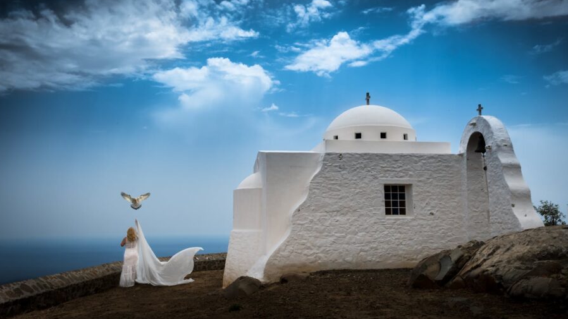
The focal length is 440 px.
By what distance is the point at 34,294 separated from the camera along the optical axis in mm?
10091

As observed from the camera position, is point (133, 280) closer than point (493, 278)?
No

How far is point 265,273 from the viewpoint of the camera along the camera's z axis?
11357 mm

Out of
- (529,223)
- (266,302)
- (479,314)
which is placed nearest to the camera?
(479,314)

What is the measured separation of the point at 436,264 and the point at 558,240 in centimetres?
243

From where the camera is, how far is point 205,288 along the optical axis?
12.8 meters

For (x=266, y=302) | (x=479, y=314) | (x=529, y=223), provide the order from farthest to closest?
(x=529, y=223) → (x=266, y=302) → (x=479, y=314)

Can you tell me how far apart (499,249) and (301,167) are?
5751 mm

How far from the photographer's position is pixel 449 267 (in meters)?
9.07

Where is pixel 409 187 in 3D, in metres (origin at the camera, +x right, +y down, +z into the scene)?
(3.69, 0.84, 12.76)

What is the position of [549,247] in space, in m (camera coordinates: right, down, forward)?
(4.83, 1.60, 7.82)

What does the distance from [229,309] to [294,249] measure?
3.64 m

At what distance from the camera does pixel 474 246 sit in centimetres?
972

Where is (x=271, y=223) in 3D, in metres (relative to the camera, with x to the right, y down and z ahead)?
(-0.34, 1.80, 12.21)

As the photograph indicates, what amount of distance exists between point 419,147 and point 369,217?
2925mm

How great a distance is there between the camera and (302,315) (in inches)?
294

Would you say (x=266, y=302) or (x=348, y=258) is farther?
(x=348, y=258)

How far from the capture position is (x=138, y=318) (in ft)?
28.8

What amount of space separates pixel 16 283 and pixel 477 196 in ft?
39.2

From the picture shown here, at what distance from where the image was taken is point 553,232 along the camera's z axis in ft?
26.8

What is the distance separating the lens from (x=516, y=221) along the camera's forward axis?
10.5m

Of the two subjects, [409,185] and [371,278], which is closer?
[371,278]

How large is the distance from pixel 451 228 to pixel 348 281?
399cm
